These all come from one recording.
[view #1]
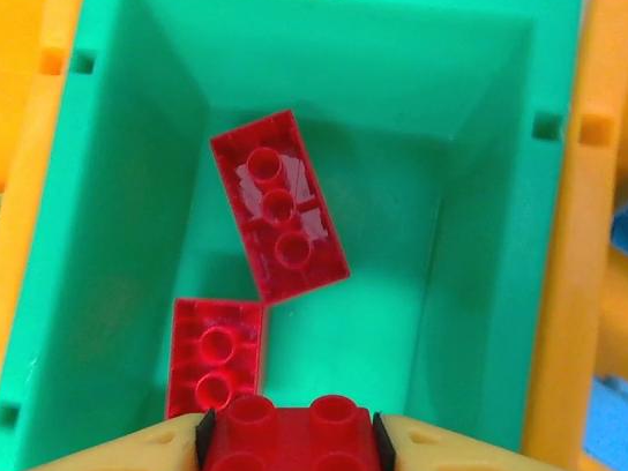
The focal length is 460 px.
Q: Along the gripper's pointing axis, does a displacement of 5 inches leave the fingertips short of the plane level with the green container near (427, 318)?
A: No
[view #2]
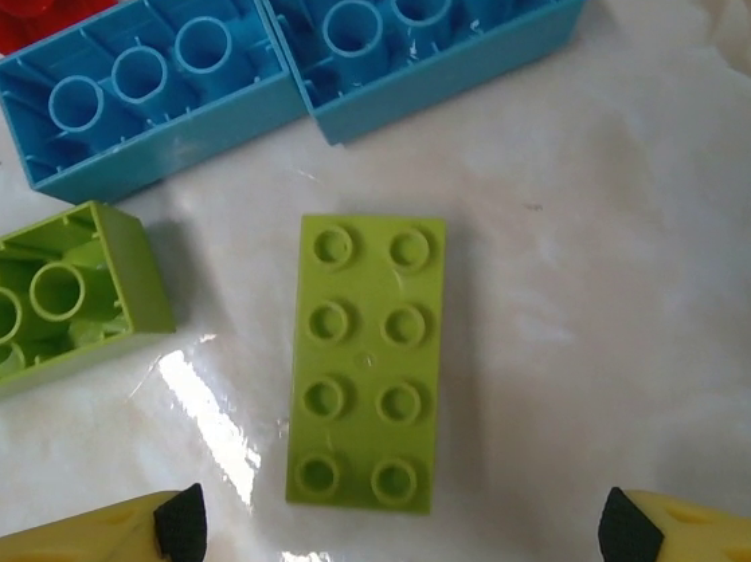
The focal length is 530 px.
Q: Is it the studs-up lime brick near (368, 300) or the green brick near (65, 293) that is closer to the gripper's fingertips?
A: The studs-up lime brick
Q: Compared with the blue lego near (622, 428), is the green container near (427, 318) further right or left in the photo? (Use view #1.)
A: Left
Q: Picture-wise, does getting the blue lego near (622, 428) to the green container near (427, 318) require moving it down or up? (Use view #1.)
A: Up
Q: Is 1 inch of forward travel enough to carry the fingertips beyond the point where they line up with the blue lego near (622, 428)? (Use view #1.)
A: No
